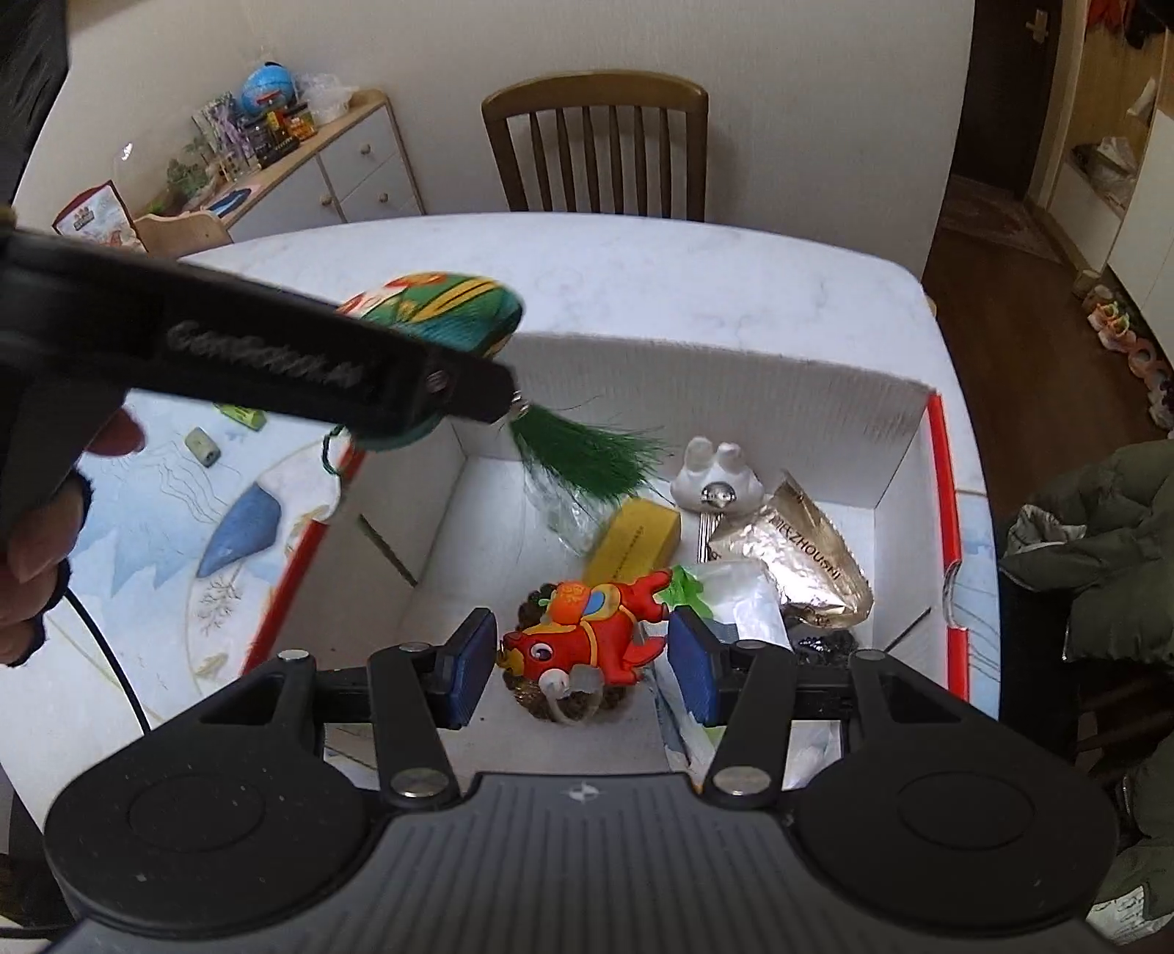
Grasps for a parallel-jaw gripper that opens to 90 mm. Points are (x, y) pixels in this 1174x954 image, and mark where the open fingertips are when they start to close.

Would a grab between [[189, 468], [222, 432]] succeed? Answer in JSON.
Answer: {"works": true}

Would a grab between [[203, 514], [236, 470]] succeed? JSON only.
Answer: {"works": false, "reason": "misses"}

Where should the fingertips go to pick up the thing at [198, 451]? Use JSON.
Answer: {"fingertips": [[189, 467], [219, 432]]}

